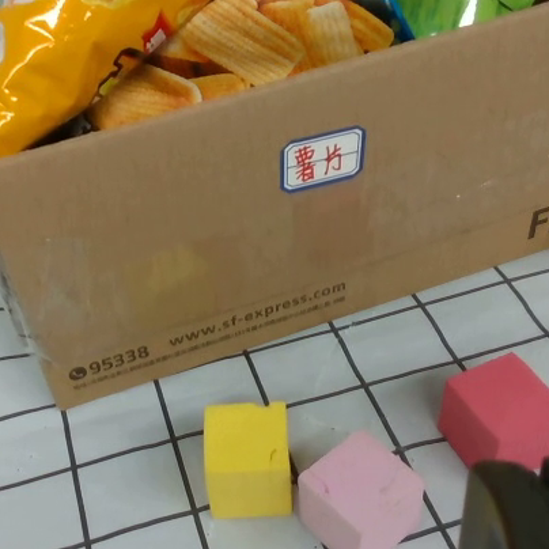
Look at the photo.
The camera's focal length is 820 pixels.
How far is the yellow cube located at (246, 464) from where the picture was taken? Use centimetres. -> It's about 34.1 cm away.
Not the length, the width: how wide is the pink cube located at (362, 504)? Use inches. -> 1.9 in or so.
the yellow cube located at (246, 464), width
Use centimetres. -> The yellow cube located at (246, 464): about 3.5 cm.
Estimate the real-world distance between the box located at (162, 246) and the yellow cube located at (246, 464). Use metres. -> I'd say 0.099 m.
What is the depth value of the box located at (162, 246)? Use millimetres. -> It's about 355 mm away.
